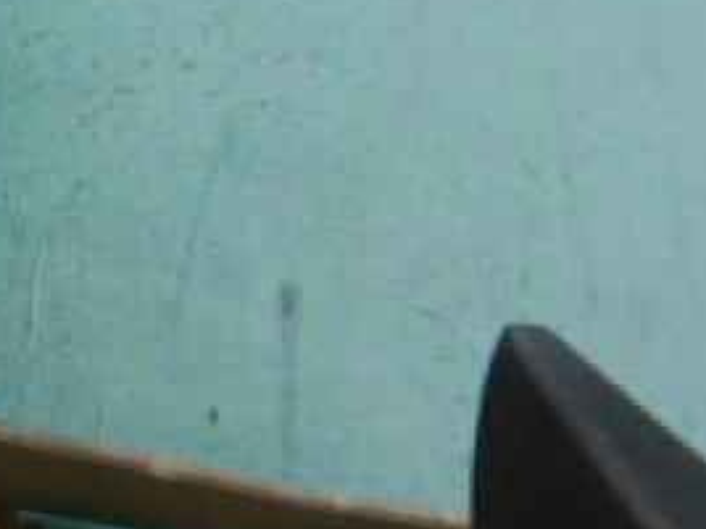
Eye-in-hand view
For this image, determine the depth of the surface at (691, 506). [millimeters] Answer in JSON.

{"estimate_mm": 95}

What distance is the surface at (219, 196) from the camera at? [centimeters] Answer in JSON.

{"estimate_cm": 37.9}

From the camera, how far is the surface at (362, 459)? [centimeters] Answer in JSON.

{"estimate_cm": 36.9}

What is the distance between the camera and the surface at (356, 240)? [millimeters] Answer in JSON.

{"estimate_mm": 381}

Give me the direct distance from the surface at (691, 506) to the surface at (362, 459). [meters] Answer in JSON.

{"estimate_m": 0.277}

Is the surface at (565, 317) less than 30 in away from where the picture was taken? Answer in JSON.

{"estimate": true}

